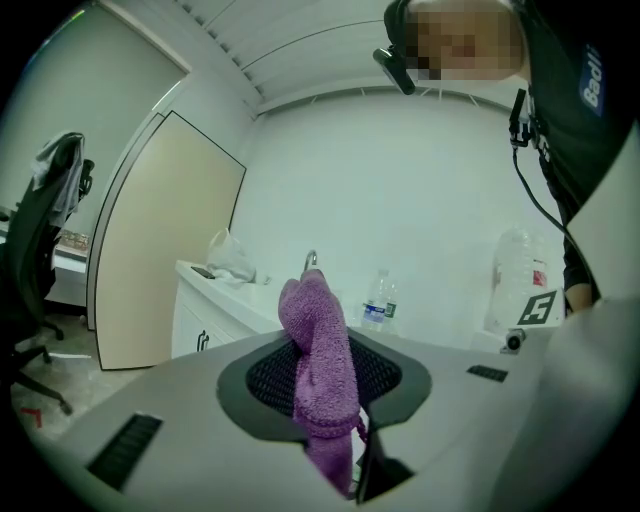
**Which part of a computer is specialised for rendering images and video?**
the graphics processor (GPU)

**Camera distance of the point at 201,230? Give it in metres. Round it. Just the number.**
1.03

**Distance of the cabinet located at 212,322 relative to the point at 400,156? Give it in metres. Round it. Just the number.**
1.29

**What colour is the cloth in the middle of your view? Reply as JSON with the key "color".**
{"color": "purple"}

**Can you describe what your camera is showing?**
A purple cloth is in the centre foreground of a white-walled room, with a sink counter, plastic bottles and an office chair behind it, and a person in dark clothes at the upper right.

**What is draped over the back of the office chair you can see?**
a light grey cloth or garment

**Which has the larger depth value, the point at 279,273 or the cabinet located at 212,322?**
point at 279,273

